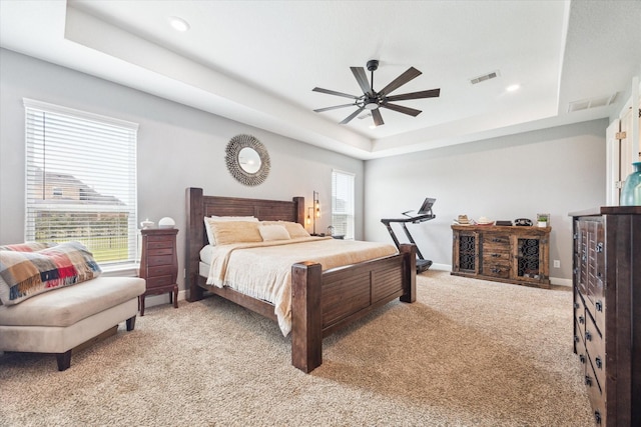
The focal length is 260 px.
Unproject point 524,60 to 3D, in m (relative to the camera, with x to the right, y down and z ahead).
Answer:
(2.35, -1.77, 3.02)

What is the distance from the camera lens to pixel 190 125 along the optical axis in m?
3.74

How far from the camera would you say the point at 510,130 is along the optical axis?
180 inches

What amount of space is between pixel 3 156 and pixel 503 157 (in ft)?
22.6

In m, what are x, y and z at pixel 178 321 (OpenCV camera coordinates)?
(-1.54, 1.18, 2.86)

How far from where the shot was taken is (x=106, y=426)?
1424mm

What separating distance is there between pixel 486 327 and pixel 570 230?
3032 millimetres

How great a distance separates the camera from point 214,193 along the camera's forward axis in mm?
4012

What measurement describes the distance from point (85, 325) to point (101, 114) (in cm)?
234

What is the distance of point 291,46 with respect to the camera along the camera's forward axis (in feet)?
9.31

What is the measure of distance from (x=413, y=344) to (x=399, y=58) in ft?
9.93

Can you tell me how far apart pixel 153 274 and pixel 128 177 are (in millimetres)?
1246

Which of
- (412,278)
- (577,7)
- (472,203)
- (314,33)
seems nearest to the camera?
(577,7)

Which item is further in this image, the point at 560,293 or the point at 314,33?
the point at 560,293

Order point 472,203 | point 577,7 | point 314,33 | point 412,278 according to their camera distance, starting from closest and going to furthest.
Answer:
point 577,7
point 314,33
point 412,278
point 472,203

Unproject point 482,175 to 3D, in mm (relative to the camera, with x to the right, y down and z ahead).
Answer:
(3185, -749, 5168)

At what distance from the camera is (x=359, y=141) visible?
584cm

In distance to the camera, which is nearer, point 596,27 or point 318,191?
point 596,27

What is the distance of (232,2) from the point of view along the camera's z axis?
226cm

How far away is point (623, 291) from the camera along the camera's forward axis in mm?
1129

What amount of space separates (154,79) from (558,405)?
4517 mm

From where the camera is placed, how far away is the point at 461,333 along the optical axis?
2.54m

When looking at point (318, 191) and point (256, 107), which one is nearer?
point (256, 107)
